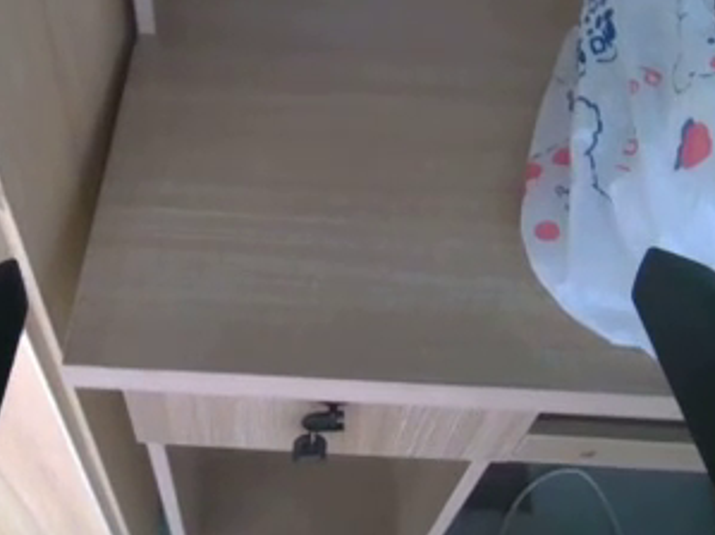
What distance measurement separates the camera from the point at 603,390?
0.491m

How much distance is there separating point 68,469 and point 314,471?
427mm

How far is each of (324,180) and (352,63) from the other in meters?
0.133

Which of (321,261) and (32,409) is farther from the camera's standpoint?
(32,409)

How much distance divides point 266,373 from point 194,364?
0.141ft

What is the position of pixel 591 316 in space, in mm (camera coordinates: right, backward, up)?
(133, -490, -30)

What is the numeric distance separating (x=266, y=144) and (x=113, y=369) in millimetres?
211

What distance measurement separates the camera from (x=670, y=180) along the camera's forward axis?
1.529 feet

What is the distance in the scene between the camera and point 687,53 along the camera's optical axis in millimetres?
478

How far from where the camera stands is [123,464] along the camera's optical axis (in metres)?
0.762

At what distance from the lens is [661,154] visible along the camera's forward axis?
0.476 meters

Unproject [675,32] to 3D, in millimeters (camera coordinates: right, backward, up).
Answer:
(182, -507, 137)

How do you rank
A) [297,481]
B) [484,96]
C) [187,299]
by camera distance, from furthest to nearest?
1. [297,481]
2. [484,96]
3. [187,299]

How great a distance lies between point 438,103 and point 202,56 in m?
0.190

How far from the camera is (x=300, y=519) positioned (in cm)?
100.0

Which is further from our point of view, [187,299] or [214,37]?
[214,37]

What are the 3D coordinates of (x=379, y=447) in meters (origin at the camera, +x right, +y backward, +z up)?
(0.012, -0.583, -0.132)

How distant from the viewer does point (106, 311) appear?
481mm

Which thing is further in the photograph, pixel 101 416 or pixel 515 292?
pixel 101 416

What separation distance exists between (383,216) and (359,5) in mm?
238

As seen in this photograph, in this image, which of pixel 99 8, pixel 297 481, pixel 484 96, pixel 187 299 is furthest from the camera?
pixel 297 481

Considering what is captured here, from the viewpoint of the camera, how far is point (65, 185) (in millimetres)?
520

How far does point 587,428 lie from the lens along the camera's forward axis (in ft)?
1.882
